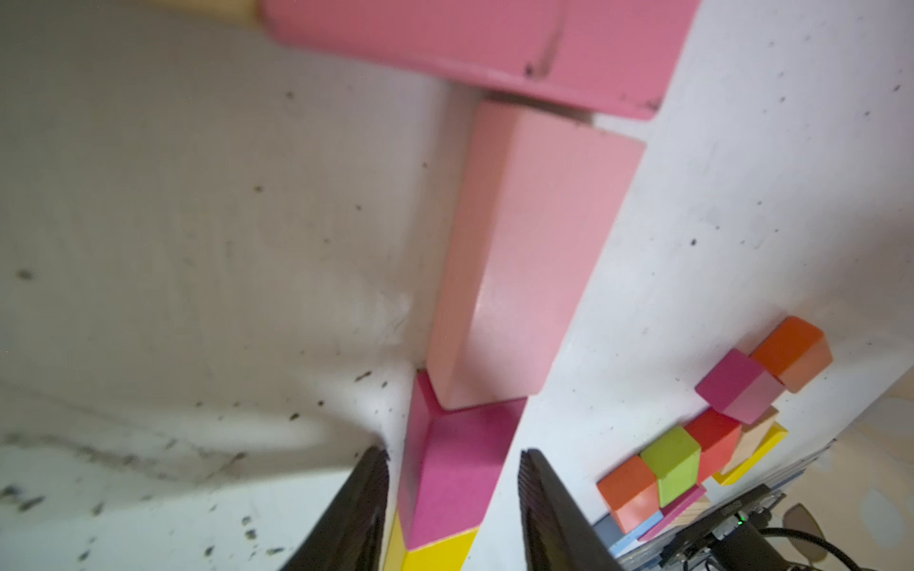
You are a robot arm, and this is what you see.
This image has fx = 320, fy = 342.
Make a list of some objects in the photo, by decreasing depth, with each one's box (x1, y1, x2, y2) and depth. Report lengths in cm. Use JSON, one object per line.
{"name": "yellow block", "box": [713, 423, 788, 485], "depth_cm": 23.8}
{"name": "pink block", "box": [638, 484, 706, 542], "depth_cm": 23.4}
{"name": "blue block", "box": [594, 511, 663, 557], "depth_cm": 21.7}
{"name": "natural wood block", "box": [721, 407, 779, 472], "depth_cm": 21.1}
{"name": "red block", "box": [685, 408, 742, 483], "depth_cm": 18.5}
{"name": "green block", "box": [640, 426, 701, 507], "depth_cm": 17.7}
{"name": "orange block", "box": [597, 456, 659, 534], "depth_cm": 17.4}
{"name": "orange block", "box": [751, 316, 833, 393], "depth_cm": 16.4}
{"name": "magenta block", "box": [695, 349, 785, 424], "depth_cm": 15.6}
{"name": "pink block", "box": [397, 371, 526, 551], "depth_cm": 8.8}
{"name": "pink block", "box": [427, 101, 644, 410], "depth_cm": 5.6}

